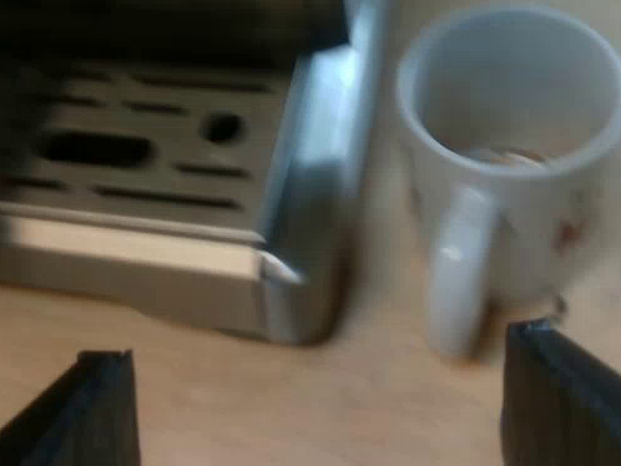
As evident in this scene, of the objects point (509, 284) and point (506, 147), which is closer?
point (509, 284)

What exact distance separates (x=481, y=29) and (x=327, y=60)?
80 millimetres

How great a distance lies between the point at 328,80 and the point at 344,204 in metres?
0.06

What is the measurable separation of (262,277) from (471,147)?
0.432ft

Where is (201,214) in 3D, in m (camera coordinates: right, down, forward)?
(-0.046, -0.008, 0.320)

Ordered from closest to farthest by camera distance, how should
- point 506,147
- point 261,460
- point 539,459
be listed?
point 539,459 → point 261,460 → point 506,147

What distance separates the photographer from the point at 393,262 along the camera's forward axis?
366 mm

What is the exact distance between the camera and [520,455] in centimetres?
11.0

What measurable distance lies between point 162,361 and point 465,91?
7.25 inches

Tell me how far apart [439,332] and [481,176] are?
0.216 feet

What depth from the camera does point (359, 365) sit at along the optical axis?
0.34m

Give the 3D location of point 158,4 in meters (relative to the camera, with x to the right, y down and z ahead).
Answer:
(-0.073, -0.110, 0.364)

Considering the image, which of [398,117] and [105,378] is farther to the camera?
[398,117]

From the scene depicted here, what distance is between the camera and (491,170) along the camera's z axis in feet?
0.89

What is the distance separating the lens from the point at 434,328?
0.30 meters

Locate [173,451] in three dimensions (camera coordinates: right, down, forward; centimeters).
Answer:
(-5.9, 9.4, 33.0)

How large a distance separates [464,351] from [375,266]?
6.7 centimetres

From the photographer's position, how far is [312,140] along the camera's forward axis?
33.9cm

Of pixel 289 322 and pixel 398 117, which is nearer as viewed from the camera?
pixel 289 322

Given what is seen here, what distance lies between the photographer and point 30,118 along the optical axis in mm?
362

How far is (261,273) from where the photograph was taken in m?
0.31

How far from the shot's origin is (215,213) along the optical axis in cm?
32.0

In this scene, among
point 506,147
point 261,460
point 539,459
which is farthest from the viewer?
point 506,147
